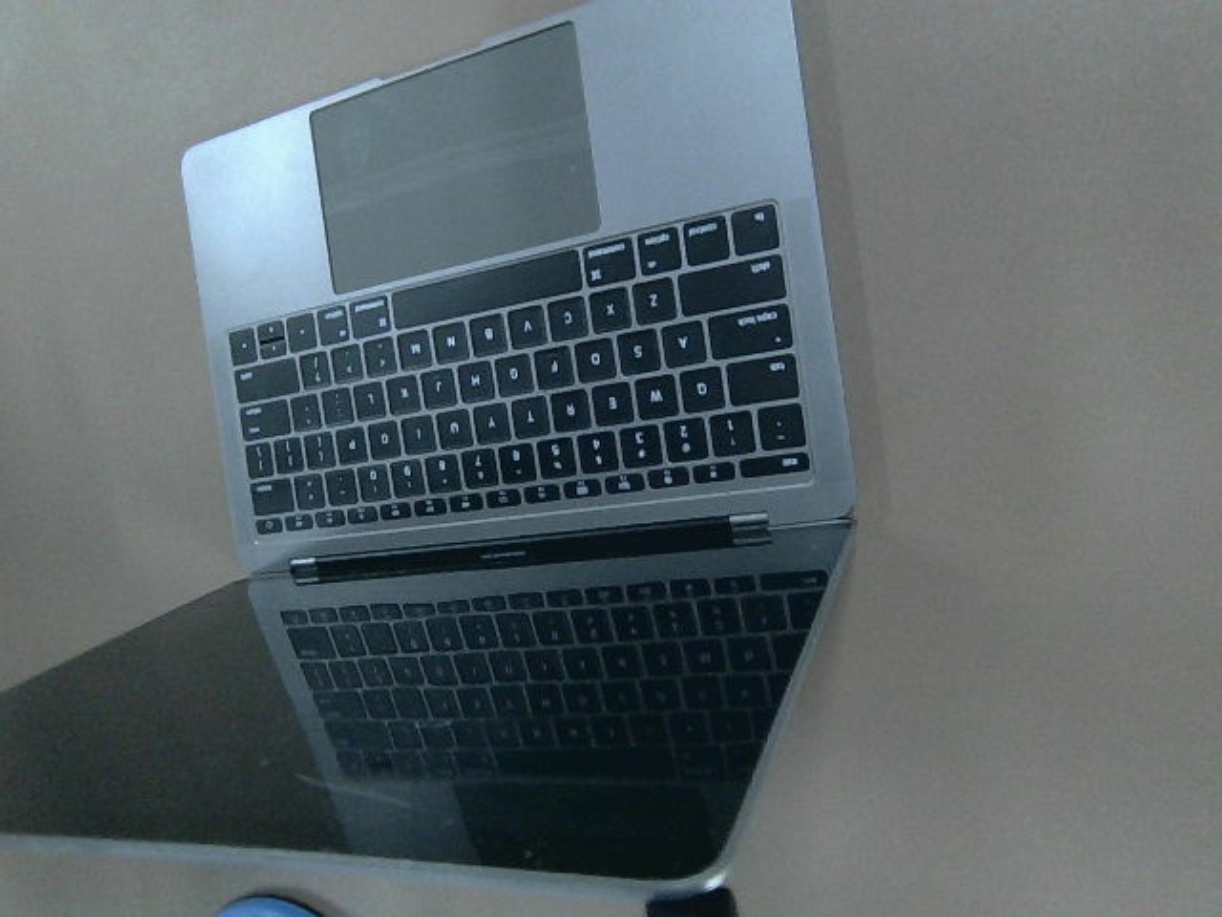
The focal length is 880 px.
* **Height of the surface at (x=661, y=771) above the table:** 7 in
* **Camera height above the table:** 13 in
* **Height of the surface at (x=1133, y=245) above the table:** 0 in
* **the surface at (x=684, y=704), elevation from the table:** 6 in
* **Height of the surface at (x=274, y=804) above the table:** 8 in
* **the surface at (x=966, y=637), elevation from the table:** 0 in
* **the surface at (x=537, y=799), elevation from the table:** 7 in
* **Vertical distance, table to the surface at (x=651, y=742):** 6 in
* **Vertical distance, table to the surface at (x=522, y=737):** 6 in
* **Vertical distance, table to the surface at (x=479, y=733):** 6 in
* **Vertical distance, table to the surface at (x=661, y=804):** 7 in
